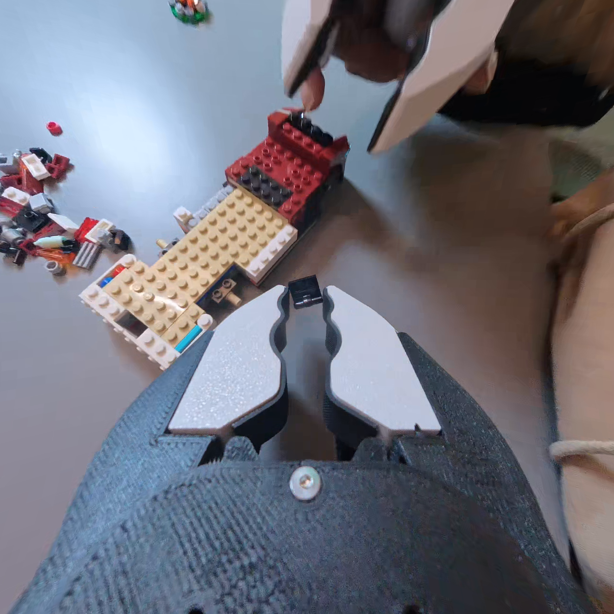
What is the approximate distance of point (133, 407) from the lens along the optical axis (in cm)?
6.8

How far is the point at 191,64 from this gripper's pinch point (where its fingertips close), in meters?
0.229

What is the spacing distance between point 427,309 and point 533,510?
0.134 meters

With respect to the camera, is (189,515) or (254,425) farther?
(254,425)

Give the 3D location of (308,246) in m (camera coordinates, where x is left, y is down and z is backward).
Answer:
(-0.001, -0.042, -0.179)

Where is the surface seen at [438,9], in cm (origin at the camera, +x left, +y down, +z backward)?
(-5.2, -11.7, -10.1)

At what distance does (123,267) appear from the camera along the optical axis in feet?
0.473

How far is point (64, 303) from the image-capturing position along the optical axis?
5.97 inches

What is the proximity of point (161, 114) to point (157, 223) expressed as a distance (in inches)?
3.82

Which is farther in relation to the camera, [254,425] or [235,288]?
[235,288]

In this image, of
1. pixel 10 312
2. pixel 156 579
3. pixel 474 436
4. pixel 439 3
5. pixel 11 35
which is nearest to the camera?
pixel 156 579

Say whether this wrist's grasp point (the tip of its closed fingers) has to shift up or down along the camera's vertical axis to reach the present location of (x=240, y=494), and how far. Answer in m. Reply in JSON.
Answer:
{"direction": "down", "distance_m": 0.044}

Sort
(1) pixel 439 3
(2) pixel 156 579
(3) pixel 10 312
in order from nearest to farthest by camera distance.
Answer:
(2) pixel 156 579, (1) pixel 439 3, (3) pixel 10 312

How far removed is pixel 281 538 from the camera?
4.3 centimetres

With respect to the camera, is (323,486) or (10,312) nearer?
(323,486)

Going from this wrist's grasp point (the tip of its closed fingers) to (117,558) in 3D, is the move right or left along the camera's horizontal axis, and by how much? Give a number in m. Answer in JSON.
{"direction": "left", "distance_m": 0.029}

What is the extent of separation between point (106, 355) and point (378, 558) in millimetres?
164

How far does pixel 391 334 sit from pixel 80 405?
16.4cm

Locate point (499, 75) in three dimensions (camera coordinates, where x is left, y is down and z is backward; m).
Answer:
(-0.168, -0.201, -0.224)

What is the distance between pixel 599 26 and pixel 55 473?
0.450 meters

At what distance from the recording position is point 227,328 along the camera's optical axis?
3.79 inches

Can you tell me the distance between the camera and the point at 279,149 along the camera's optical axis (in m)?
0.165

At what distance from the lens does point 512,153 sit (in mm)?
224

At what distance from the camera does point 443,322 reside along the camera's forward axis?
6.76 inches

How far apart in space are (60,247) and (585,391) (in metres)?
0.318

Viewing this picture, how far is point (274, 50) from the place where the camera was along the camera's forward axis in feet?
0.760

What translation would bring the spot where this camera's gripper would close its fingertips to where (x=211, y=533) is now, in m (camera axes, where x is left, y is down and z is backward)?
(0.016, 0.047, 0.101)
